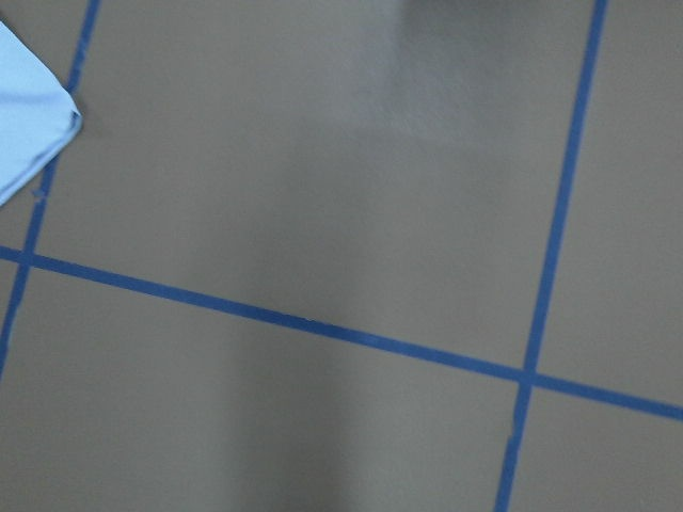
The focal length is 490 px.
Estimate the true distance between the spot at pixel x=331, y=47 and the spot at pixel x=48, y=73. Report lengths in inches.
~9.1 inches
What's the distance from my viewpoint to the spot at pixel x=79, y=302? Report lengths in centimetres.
Looks like 38.6 centimetres.
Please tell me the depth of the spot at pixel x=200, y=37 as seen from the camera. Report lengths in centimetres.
That's 39.7 centimetres.
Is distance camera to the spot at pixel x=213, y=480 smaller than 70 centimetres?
yes
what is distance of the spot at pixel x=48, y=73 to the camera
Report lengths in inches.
It's 15.7 inches away.
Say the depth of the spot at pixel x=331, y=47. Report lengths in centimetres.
Maybe 39.2 centimetres.
